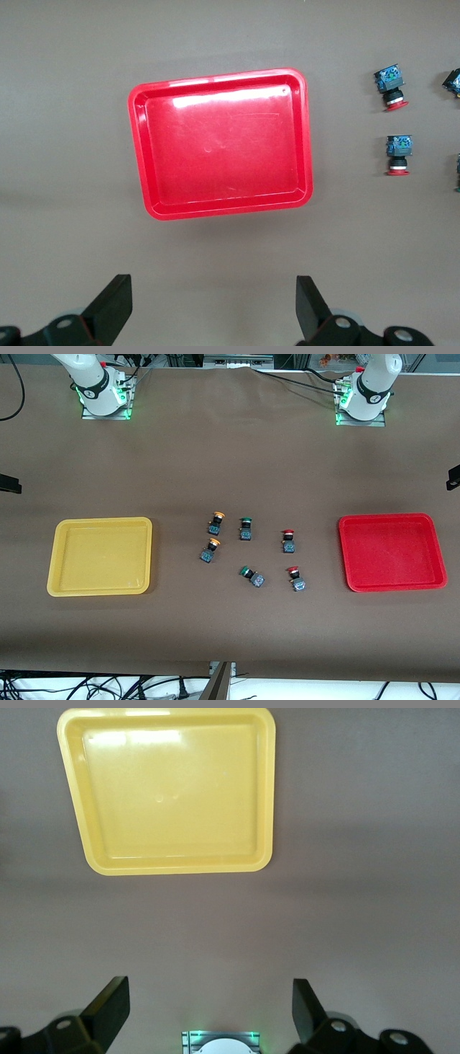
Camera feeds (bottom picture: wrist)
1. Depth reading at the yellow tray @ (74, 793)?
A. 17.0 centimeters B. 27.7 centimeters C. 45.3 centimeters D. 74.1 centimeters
C.
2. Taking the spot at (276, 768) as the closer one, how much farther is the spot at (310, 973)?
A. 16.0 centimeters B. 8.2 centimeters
A.
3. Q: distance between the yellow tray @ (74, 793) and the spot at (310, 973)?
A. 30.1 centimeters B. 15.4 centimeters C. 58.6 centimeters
C.
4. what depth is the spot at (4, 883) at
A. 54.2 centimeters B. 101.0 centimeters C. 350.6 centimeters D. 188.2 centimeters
A.
